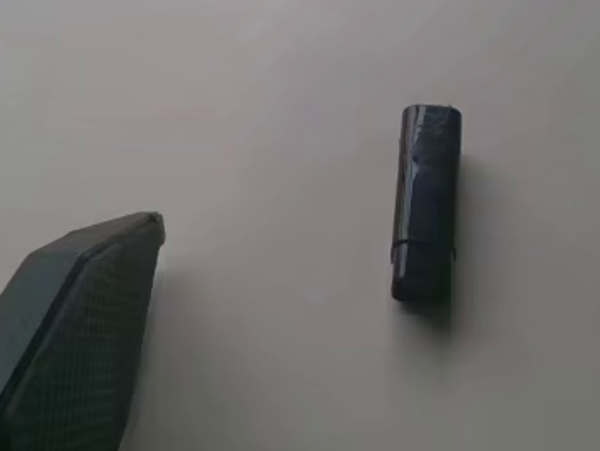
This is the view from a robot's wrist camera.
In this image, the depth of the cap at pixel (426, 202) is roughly 10 cm.
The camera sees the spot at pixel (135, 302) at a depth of 9 cm.
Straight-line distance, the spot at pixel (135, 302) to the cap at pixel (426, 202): 4 cm.
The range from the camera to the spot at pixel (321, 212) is 11 cm.
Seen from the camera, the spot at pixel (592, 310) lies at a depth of 10 cm.
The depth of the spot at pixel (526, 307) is 10 cm.
